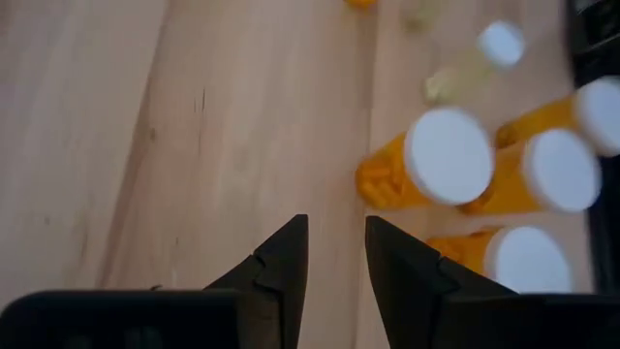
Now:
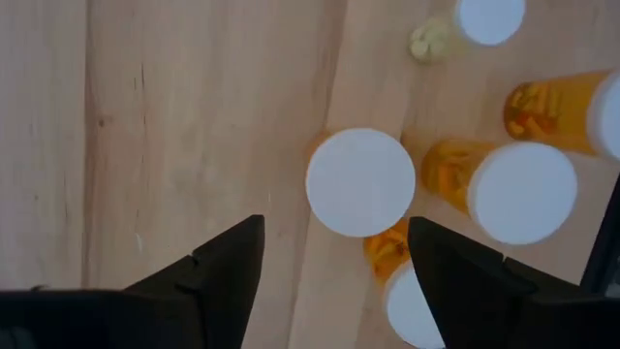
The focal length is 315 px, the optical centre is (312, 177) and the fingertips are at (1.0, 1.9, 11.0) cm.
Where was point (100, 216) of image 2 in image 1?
[129, 241]
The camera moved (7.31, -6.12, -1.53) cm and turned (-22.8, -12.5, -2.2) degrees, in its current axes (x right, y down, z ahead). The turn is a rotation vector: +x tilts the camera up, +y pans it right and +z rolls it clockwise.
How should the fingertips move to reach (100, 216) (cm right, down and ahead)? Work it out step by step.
Same point in image 1: (129, 241)
Lens distortion: small
Without the rotation = (129, 241) rotated by (22.8, 12.5, 2.2) degrees = (212, 108)
Parallax in x = 212 - 100 = 112 px
Pixels from centre = 212 - 312 = -100 px
Depth = (focal length * move right - pixels from centre * move ahead) / parallax = (315 * 7.31 - (-100) * (-1.53)) / 112 = (2302.65 - 153) / 112 = 2149.65 / 112 = 19.2 cm
Right of the camera ~ -13.1 cm
Down from the camera ~ 2.4 cm
From the fingertips = (right, down, depth) - fingertips = (-13.1, 2.4, 19.2) - (1.0, 1.9, 11.0) = (-14.1, 0.5, 8.2) cm
Between the fingers? no
